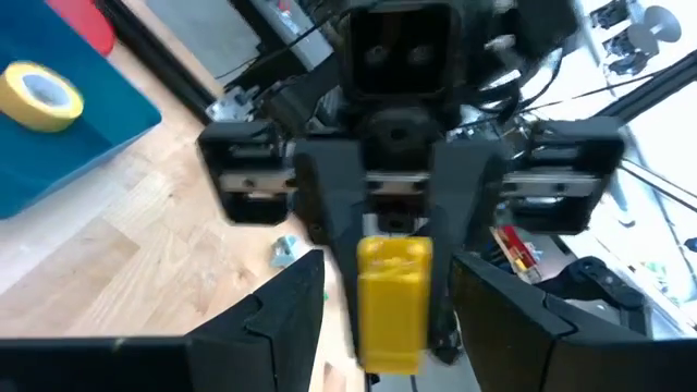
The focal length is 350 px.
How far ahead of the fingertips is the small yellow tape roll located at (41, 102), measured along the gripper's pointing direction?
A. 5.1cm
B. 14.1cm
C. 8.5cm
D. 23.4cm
D
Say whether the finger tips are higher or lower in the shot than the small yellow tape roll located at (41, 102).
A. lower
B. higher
A
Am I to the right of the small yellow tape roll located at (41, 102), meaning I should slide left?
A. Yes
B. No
A
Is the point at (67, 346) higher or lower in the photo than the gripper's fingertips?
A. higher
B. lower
B
